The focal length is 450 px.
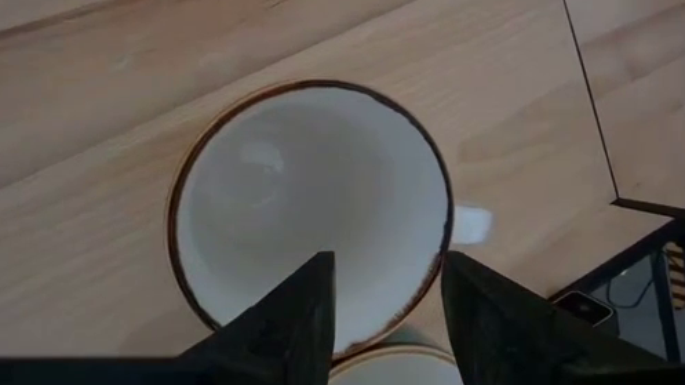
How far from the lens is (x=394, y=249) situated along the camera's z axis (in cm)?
16.2

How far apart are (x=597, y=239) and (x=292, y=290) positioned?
409mm

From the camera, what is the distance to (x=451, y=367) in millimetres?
166

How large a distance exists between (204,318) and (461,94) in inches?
8.66

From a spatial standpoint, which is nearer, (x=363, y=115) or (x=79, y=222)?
(x=363, y=115)

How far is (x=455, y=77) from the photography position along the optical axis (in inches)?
11.30

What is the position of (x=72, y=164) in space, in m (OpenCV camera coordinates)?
(-0.136, -0.014, 0.227)

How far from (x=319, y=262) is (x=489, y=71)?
24.2cm

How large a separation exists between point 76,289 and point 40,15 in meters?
0.151

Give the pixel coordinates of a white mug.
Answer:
[309, 213]

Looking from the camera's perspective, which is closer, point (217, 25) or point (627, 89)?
point (217, 25)

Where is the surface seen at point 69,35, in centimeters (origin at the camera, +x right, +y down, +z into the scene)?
(-15.4, -8.9, 25.4)

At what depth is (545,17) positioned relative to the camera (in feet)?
0.984

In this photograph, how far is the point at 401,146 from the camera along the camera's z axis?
0.153 metres

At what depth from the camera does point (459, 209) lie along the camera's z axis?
0.305 meters

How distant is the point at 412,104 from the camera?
28.1cm

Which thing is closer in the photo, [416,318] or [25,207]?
[25,207]

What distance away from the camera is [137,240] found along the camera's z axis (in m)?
0.242
